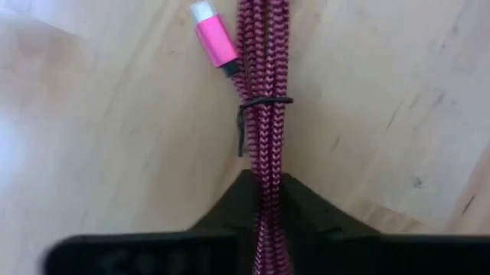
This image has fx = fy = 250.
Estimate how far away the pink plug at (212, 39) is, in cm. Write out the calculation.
True size ≈ 1.0 cm
Opposite edges: (202, 44), (227, 33)
Apparent size = √((227 - 202)² + (44 - 33)²) = 27 px
Distance from the camera = focal length · true size / apparent size = 250 · 1.0 / 27 = 9.3 cm
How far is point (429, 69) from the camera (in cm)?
10.1
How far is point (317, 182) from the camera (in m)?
0.108
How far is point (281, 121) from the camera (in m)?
0.093
